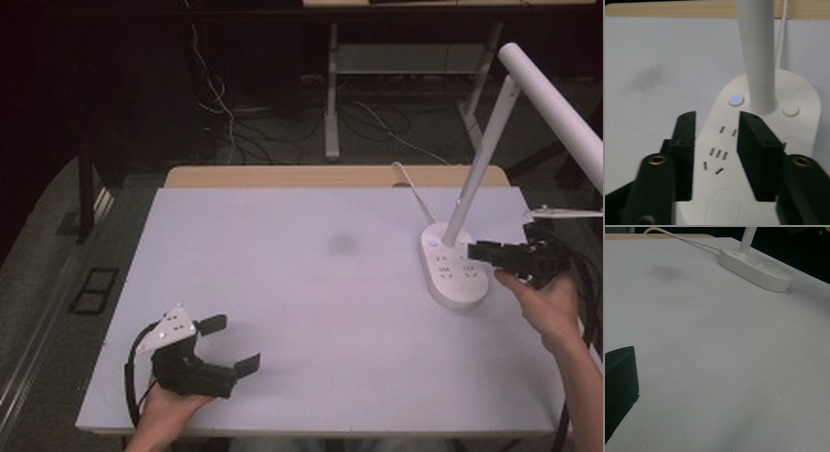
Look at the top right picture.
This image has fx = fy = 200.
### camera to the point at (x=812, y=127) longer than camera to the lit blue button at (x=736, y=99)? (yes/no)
no

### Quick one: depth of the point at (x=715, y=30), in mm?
334

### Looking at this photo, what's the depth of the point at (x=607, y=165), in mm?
237

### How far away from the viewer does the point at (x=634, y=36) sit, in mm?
395

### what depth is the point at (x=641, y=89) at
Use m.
0.299

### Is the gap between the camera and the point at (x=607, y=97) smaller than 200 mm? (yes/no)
no

